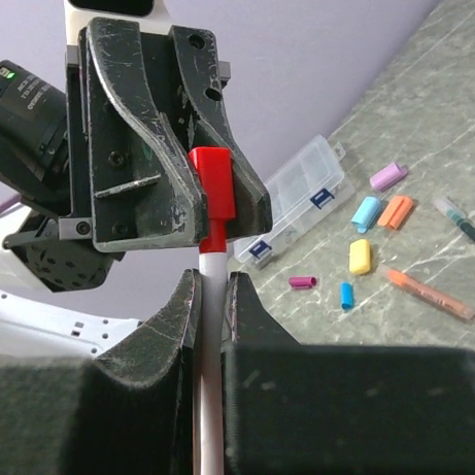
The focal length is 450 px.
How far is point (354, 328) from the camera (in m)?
0.476
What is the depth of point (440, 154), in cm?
53.5
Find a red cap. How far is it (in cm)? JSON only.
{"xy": [209, 158], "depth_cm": 14.2}
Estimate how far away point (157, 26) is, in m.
0.218
